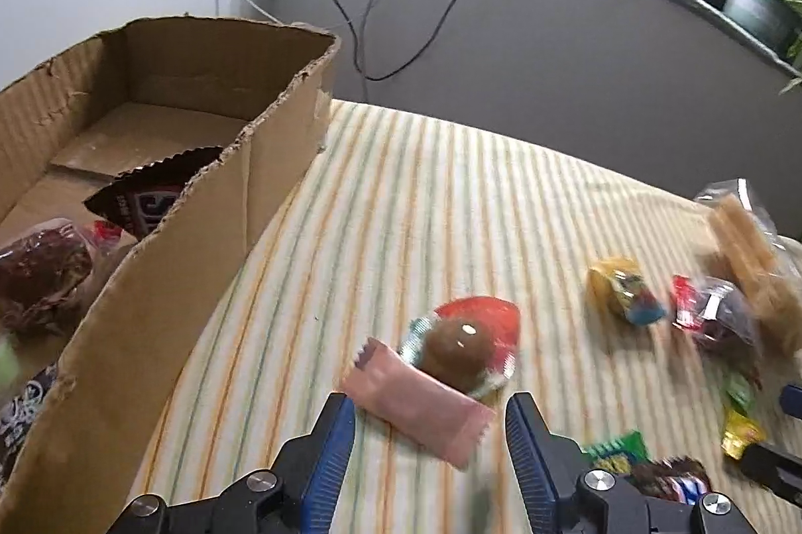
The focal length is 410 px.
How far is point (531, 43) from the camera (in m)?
0.481
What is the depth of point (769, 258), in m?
0.174
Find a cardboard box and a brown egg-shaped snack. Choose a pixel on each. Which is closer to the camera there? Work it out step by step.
Cardboard box: at (141, 93), depth ≈ 19.4 cm
Brown egg-shaped snack: at (458, 347), depth ≈ 13.8 cm
Depths: 13.8 < 19.4
Closer: brown egg-shaped snack
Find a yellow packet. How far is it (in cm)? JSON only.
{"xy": [742, 430], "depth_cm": 15.2}
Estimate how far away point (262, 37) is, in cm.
17.1
